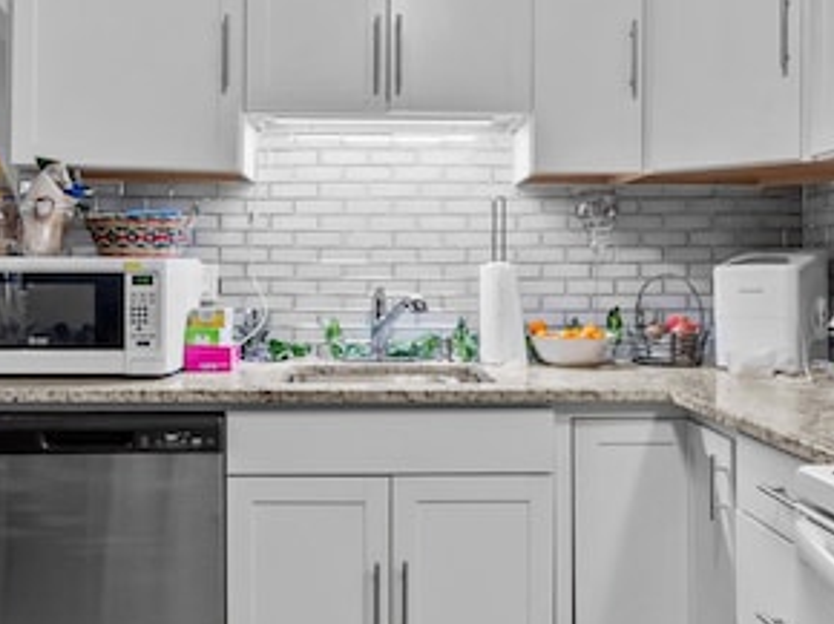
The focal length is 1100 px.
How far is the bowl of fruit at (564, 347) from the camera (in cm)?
309.4
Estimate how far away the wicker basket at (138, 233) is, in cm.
295.5
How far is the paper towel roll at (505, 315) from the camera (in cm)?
315.0
